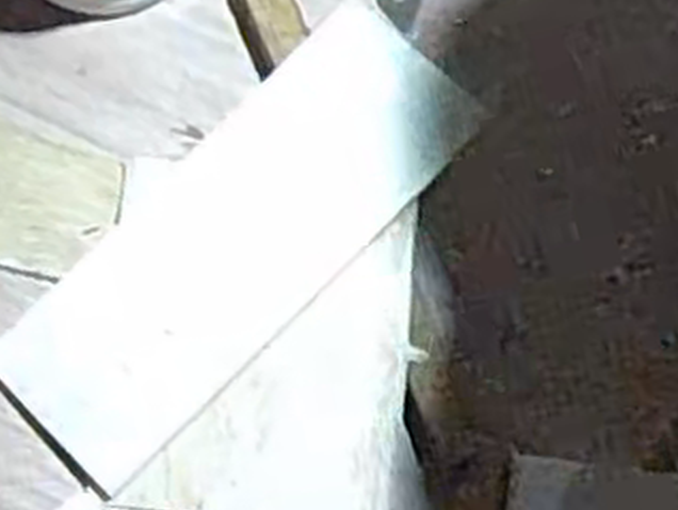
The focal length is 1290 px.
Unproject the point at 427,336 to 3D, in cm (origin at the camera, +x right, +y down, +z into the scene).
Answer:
(3.2, 3.0, 47.4)

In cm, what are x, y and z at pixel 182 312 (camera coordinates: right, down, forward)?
(-5.7, 2.1, 46.6)

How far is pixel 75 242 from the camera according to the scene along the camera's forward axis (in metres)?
0.48

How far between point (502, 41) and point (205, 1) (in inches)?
4.70

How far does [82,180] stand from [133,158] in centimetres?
2.1

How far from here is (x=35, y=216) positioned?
1.575 feet

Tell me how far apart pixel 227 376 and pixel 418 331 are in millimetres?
72

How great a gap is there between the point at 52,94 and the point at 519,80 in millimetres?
183

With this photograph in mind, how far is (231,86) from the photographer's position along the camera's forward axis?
20.04 inches

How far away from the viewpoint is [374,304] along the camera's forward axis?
47.1cm

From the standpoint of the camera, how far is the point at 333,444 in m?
0.46

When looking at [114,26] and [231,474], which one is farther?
[114,26]

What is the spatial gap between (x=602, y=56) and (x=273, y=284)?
163 mm

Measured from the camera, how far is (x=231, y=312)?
0.47 m

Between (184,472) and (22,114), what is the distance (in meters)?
0.15

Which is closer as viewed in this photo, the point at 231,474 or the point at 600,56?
the point at 231,474

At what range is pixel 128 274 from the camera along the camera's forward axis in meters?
0.47

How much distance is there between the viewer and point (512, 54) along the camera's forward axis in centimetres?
52.1

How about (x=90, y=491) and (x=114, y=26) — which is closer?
(x=90, y=491)

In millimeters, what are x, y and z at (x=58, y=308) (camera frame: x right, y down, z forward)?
(-103, 20, 468)

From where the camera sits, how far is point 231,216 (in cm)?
47.4
